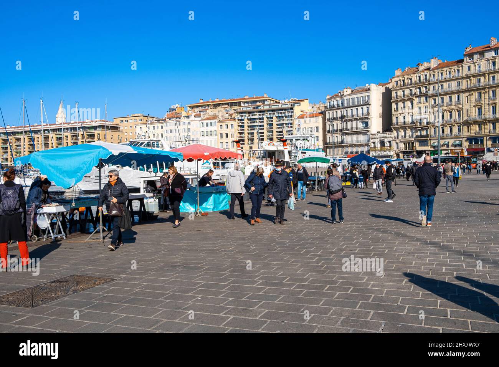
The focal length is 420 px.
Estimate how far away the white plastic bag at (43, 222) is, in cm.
1036.7
